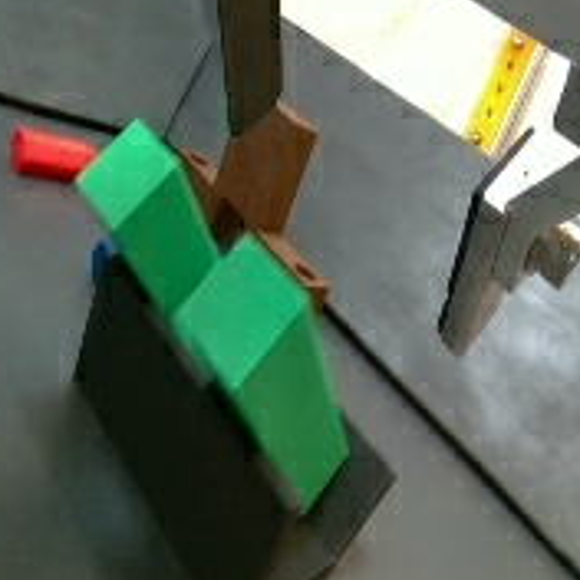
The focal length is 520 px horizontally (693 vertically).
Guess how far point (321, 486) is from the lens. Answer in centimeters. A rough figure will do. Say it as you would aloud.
Twenty-two centimetres
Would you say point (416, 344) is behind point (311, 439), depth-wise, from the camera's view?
Yes
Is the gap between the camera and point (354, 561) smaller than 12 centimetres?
No
